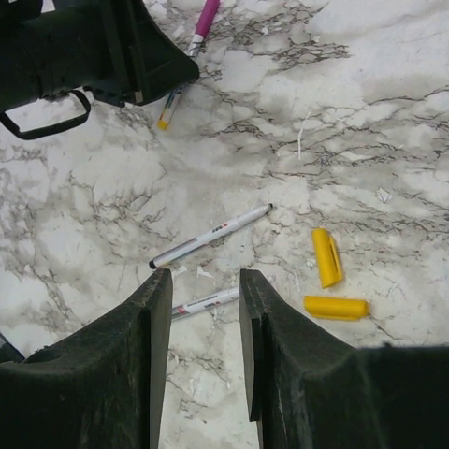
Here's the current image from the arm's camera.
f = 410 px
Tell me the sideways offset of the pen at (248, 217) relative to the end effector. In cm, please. right by 2.7 centimeters
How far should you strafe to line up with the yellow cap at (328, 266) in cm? right by 7.8 centimeters
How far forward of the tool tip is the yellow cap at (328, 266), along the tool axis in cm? about 7.5 centimeters
